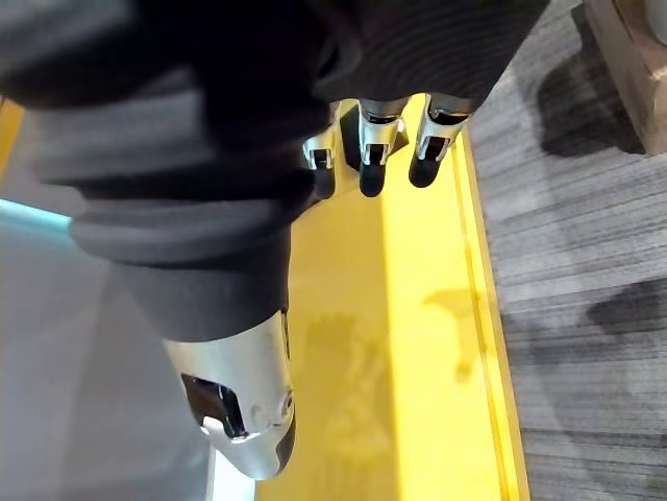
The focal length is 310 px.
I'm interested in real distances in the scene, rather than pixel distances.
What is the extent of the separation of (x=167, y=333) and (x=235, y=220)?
29 millimetres

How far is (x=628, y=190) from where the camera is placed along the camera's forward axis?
0.522 meters

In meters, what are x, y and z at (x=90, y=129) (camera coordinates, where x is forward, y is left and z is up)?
(0.045, 0.034, 0.019)

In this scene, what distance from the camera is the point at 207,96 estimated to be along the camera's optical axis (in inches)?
1.73

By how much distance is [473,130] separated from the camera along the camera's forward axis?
0.744 meters

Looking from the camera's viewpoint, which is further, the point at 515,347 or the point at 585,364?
the point at 515,347

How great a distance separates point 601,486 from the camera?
454 mm

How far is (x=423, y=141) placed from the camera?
0.487 ft

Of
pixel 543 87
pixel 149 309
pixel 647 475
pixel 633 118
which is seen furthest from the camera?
pixel 543 87

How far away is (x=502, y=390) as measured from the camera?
1.324 feet

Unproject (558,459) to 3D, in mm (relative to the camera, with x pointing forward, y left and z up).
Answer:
(497, -370, -318)

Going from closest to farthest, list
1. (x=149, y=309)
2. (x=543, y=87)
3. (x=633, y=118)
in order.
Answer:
1. (x=149, y=309)
2. (x=633, y=118)
3. (x=543, y=87)

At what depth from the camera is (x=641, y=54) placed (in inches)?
15.15

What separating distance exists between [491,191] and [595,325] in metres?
0.317

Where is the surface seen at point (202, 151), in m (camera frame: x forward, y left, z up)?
(0.047, 0.018, 0.016)

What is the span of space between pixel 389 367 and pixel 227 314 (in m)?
0.484

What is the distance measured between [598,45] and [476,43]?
31.75 inches

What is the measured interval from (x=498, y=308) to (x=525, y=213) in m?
0.195

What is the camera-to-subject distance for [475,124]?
0.743 m

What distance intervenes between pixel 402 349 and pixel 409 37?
48.3cm

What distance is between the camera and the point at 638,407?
451 mm

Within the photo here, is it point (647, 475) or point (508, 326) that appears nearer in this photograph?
point (647, 475)

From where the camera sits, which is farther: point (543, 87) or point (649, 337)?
point (543, 87)
